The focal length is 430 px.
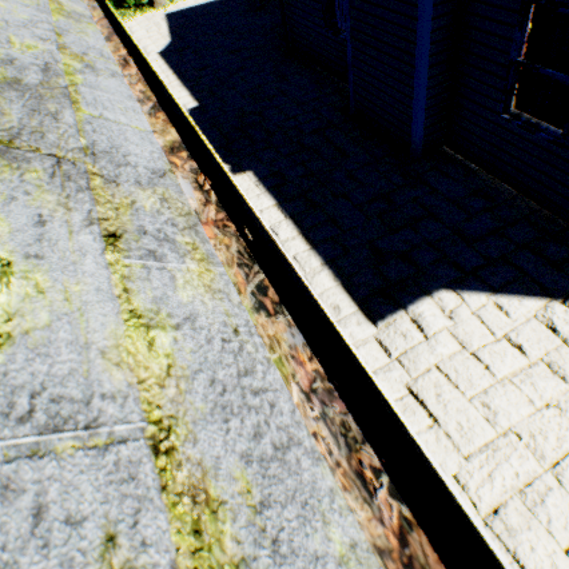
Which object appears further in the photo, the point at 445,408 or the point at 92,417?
the point at 445,408

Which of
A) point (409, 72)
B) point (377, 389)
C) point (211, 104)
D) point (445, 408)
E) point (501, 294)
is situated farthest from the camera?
point (211, 104)

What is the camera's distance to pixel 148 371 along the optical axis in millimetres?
769

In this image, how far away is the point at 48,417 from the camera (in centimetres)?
63

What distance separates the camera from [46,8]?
253 centimetres

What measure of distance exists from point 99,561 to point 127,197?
89 centimetres

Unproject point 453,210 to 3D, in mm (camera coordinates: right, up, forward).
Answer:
(2450, 1093, 5994)

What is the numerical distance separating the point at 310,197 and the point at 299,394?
5828 millimetres

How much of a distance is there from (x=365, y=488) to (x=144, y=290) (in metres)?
0.62

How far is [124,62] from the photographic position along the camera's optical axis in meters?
2.85

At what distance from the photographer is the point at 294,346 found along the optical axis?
120 cm

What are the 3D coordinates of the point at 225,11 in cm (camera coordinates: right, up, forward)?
(-207, 956, 1386)

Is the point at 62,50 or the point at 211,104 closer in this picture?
the point at 62,50

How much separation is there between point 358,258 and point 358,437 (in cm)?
481

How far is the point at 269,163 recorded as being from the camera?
24.5ft

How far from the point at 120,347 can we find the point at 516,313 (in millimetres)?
4980

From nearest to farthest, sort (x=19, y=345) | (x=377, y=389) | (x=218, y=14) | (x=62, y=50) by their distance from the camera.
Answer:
(x=19, y=345), (x=377, y=389), (x=62, y=50), (x=218, y=14)

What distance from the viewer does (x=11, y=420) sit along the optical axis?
61 cm

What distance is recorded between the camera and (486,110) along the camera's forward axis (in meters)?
5.77

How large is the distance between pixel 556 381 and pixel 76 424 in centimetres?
476

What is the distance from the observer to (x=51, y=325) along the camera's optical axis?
2.46 feet

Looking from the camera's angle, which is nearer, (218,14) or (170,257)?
(170,257)

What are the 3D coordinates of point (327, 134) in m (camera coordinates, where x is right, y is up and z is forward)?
(0.84, 2.88, 7.79)
